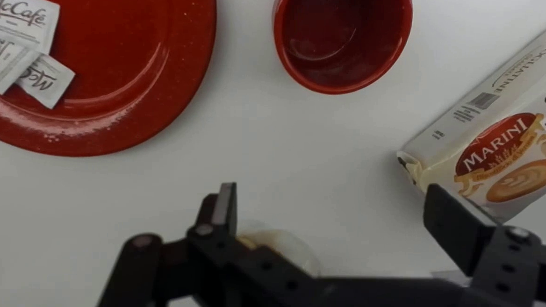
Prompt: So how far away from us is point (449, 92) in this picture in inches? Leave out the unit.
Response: 13.5

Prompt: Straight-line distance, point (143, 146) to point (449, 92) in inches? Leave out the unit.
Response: 12.0

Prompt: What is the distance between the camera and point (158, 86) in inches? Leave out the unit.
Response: 11.9

